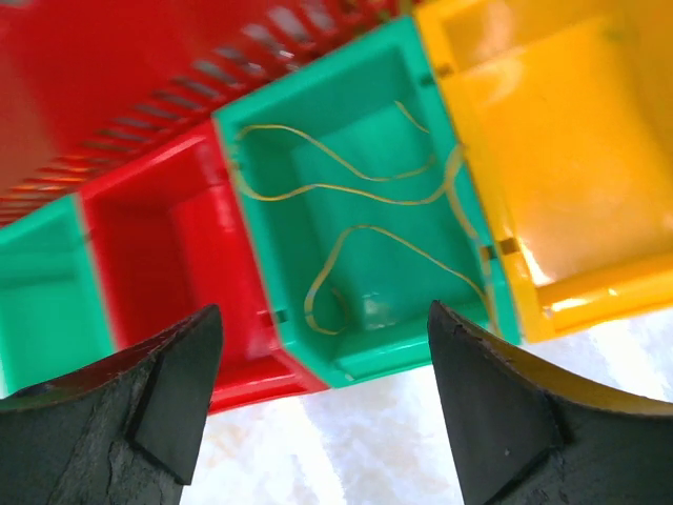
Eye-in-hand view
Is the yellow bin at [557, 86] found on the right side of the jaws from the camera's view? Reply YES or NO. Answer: YES
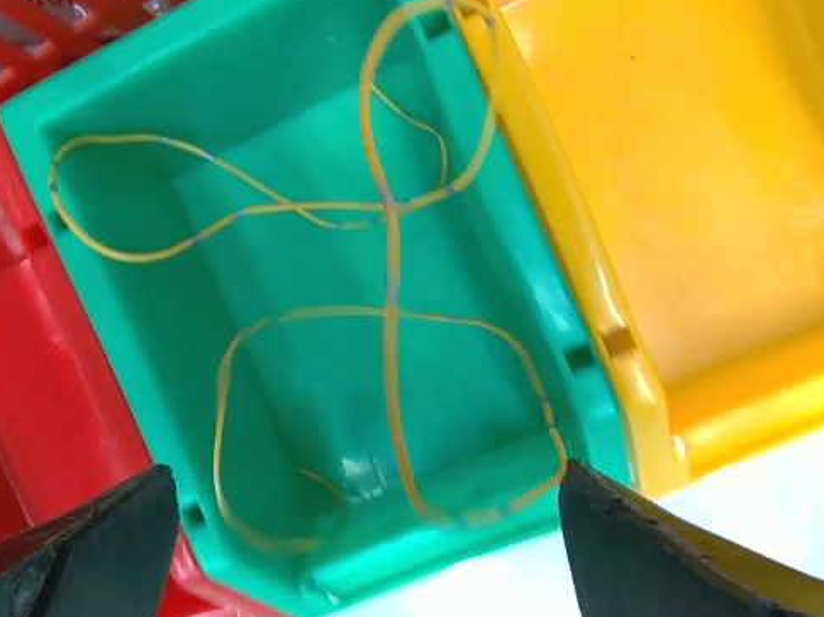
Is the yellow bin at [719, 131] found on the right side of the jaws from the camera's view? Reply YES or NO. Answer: YES
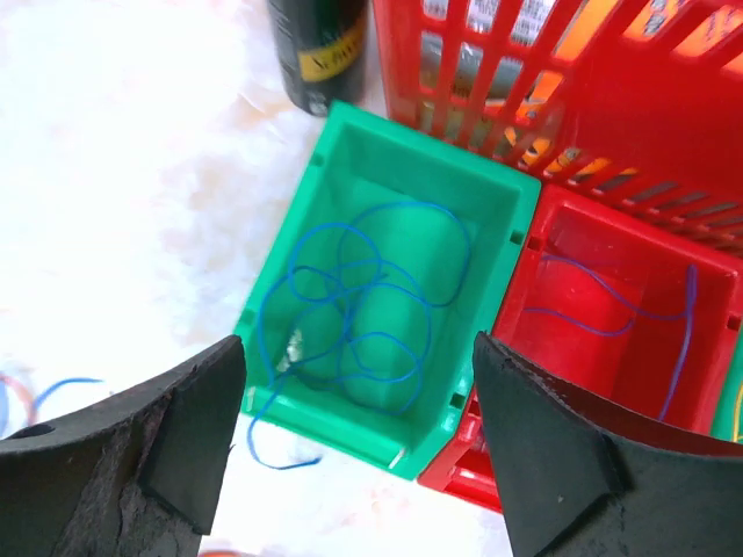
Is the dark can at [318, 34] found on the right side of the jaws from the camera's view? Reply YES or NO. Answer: NO
